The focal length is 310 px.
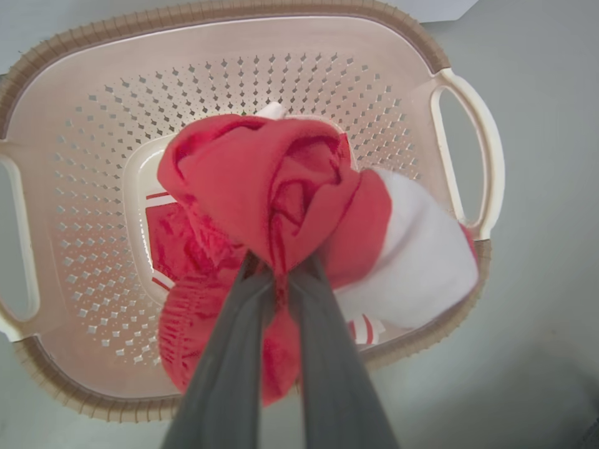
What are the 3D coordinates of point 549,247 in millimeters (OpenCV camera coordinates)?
(315, 29, 392)

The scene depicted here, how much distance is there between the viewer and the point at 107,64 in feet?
0.646

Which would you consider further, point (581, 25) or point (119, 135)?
point (581, 25)

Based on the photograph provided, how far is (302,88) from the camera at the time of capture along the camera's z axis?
279 millimetres

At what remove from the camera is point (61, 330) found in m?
0.179

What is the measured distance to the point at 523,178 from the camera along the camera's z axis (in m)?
0.391

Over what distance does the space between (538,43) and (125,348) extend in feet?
1.931

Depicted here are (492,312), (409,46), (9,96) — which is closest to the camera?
(9,96)

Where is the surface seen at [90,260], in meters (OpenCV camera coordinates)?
(-0.155, 0.027, 0.221)

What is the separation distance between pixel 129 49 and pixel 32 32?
0.129 m

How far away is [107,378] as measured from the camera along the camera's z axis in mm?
184

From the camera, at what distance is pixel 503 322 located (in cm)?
38.2

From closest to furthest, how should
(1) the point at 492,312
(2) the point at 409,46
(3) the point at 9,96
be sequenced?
(3) the point at 9,96, (2) the point at 409,46, (1) the point at 492,312

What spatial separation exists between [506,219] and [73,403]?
45.2 cm

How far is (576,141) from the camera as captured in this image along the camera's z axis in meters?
0.402

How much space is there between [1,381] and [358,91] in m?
0.485

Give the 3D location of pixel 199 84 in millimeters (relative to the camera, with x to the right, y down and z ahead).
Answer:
(-83, -117, 250)

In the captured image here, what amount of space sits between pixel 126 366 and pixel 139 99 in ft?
0.661

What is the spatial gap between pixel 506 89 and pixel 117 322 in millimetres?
505

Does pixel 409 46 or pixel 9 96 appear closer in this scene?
pixel 9 96

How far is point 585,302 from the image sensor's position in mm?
395

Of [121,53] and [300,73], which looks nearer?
[121,53]

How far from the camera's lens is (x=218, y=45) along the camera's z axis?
211 millimetres
